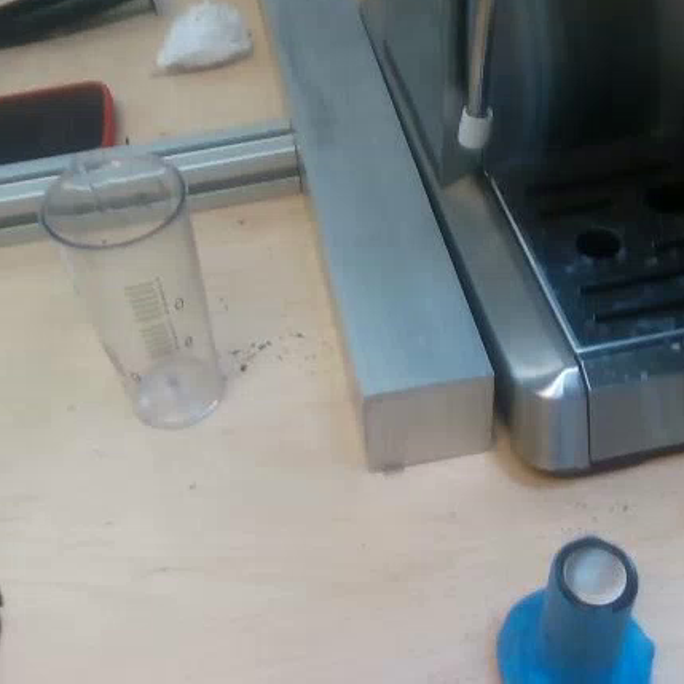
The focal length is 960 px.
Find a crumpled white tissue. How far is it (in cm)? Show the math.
Location: (204, 39)
Endpoints: (164, 40), (245, 27)
Size in pixels = √((245 − 164)² + (40 − 27)²) = 82 px
Real size ≈ 5.2 cm
Distance from the camera = focal length × real size / size in pixels = 960 × 5.2 / 82 = 60.9 cm
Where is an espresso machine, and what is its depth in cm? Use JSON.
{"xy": [681, 254], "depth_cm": 38.7}
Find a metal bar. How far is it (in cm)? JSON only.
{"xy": [380, 236], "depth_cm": 41.5}
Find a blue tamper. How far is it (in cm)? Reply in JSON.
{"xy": [579, 624], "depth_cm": 28.2}
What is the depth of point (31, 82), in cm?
61.6
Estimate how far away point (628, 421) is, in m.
0.361
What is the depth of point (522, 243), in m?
0.397
